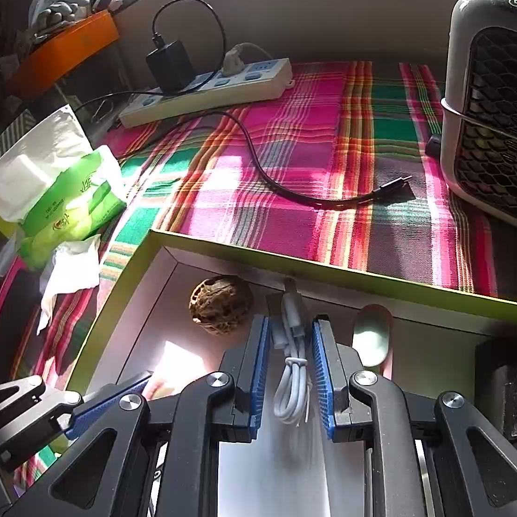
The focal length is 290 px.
Operator: As the camera sees it, how much left or right, up or down, and forward or back does the power strip at 262,80 need to travel to get to the walnut at 220,301? Give it in cm.
Robot: left: 0.3 centimetres; down: 20.5 centimetres; back: 14.2 centimetres
Operator: is the walnut more than 6 centimetres across
(yes/no)
Robot: no
